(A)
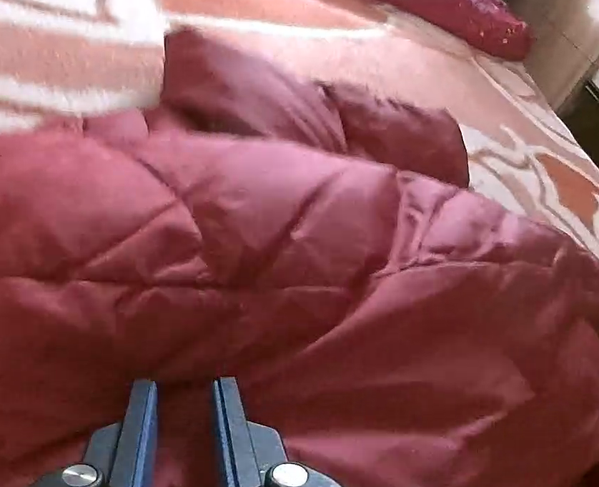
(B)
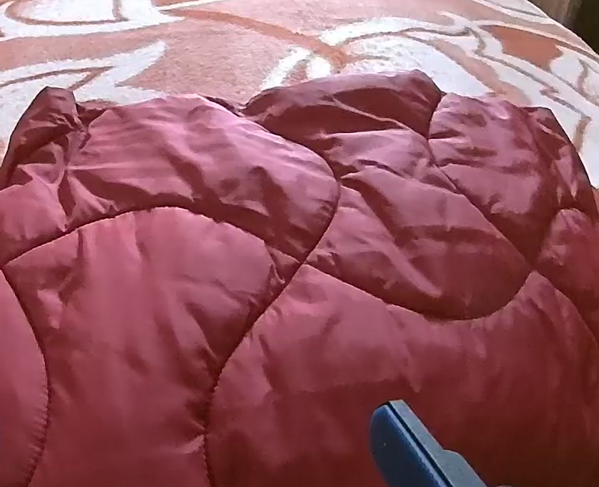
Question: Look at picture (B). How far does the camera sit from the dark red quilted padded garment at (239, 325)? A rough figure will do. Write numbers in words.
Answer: Seven inches

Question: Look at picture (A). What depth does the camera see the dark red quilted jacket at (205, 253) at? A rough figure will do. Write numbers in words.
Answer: Five inches

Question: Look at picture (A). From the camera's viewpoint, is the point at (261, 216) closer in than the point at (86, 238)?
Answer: No

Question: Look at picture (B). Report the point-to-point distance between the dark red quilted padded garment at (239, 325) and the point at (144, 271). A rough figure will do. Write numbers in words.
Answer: Two inches

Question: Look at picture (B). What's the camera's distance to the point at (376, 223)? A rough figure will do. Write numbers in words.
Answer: Eight inches

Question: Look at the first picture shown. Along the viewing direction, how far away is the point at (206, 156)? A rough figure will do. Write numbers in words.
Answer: Six inches

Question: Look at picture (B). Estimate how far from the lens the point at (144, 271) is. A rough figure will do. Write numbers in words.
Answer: Seven inches

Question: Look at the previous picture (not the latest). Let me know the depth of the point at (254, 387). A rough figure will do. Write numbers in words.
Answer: Five inches

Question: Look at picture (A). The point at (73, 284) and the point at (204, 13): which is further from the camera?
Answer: The point at (204, 13)

